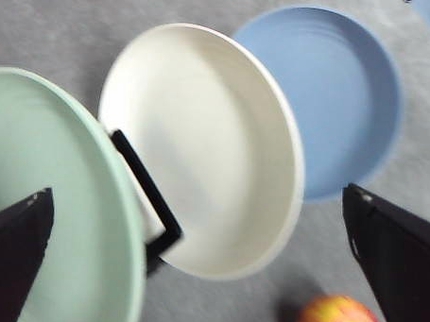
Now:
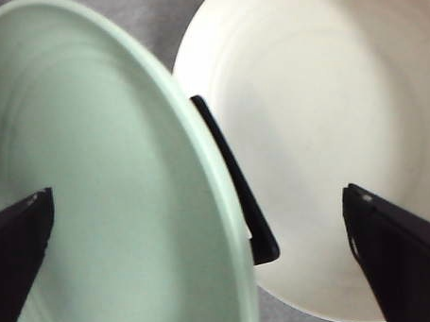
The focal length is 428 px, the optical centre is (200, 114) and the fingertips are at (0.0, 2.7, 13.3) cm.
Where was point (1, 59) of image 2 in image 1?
out of view
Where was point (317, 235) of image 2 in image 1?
[211, 222]
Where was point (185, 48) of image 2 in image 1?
[107, 95]
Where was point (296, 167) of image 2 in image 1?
[192, 174]
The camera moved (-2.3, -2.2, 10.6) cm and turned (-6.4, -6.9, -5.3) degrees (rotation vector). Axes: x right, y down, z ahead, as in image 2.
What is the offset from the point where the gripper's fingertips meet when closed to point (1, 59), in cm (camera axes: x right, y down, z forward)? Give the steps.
In image 1: out of view, so can't triangulate
Depth by eye ≈ 19.7 cm
Right of the camera = (x - centre x) · depth / focal length = (1 - 200) · 19.7 / 428 = -9.2 cm
Down from the camera = (y - centre y) · depth / focal length = (59 - 114) · 19.7 / 428 = -2.5 cm
From the fingertips = (right, down, depth) - fingertips = (-9.2, -2.5, 19.7) - (0.0, 2.7, 13.3) = (-9.2, -5.2, 6.4) cm
If I closed now, would that point be between the fingertips? no
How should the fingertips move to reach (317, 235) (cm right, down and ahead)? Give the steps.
In image 1: (211, 222)
Lens distortion: small
With the camera's turn undone = (211, 222) rotated by (6.4, 6.9, 5.3) degrees = (254, 176)
Disparity in x = 254 - 317 = -63 px
Pixels from centre = 254 - 200 = 54 px
Depth = (focal length · move right - pixels from centre · move ahead) / disparity = (428 · (-2.3) - 54 · 10.6) / (-63) = (-984.4 - 572.4) / (-63) = -1556.8 / (-63) = 24.7 cm
Right of the camera = (x - centre x) · depth / focal length = (317 - 200) · 24.7 / 428 = 6.8 cm
Down from the camera = (y - centre y) · depth / focal length = (235 - 114) · 24.7 / 428 = 7.0 cm
From the fingertips = (right, down, depth) - fingertips = (6.8, 7.0, 24.7) - (0.0, 2.7, 13.3) = (6.8, 4.3, 11.4) cm
If I closed now, would that point be between the fingertips? no
